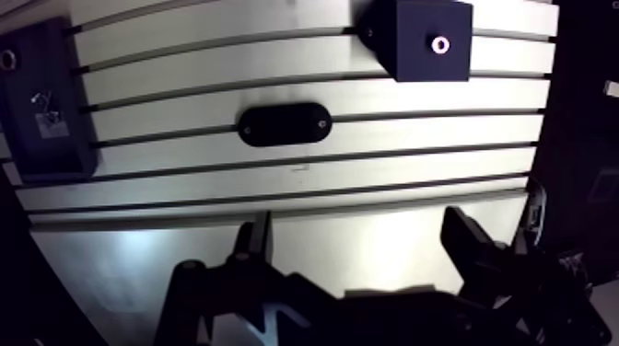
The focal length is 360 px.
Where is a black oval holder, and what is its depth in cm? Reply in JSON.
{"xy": [285, 124], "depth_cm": 38.2}
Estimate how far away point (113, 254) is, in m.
0.487
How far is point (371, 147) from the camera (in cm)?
41.4
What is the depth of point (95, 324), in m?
0.597
